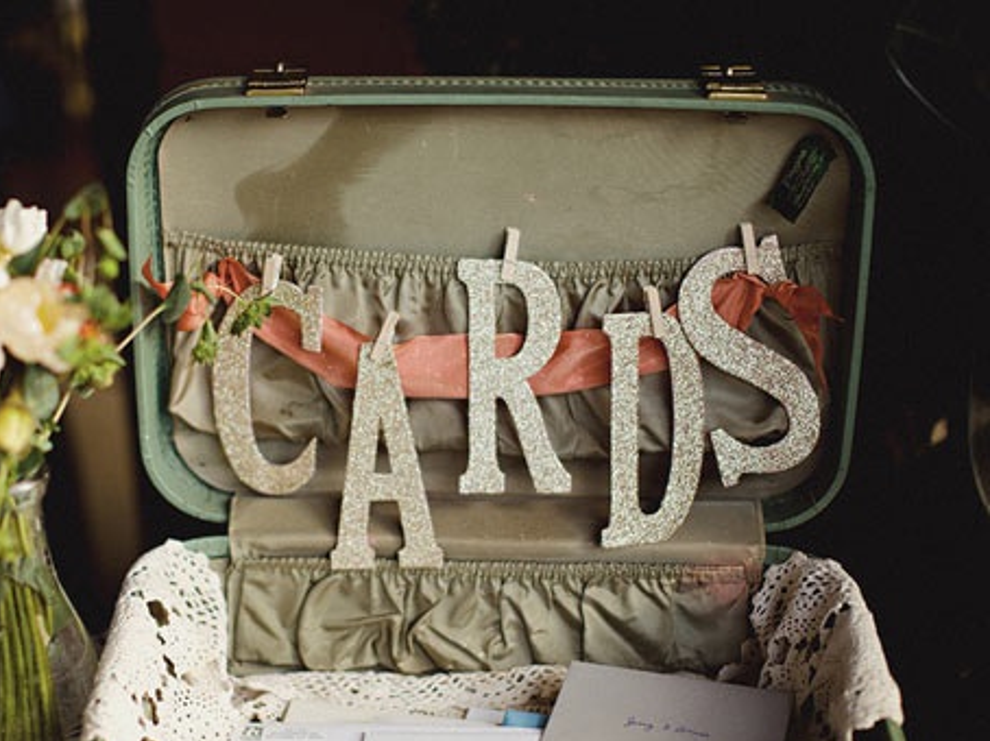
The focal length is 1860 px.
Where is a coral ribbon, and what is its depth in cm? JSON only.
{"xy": [557, 375], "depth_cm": 116.5}
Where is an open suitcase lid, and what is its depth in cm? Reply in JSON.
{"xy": [467, 208], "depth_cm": 115.0}
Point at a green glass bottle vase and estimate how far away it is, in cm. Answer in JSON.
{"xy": [16, 689], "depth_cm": 102.1}
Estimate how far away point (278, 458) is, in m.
1.207
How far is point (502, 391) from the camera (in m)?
1.158
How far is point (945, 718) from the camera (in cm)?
109.7
